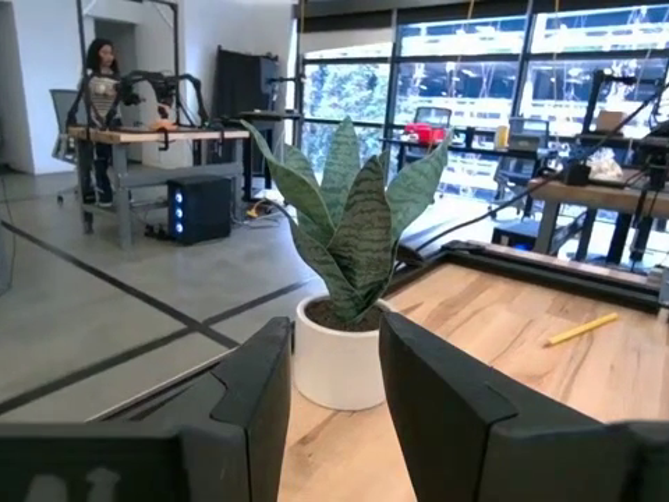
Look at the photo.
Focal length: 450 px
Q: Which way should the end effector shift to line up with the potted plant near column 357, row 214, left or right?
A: Right.
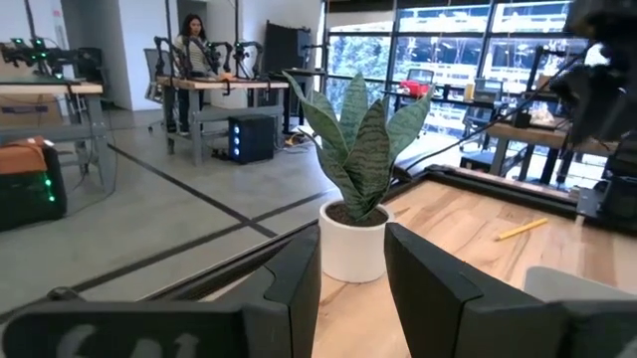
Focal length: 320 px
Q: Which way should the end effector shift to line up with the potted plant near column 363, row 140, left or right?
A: Right.
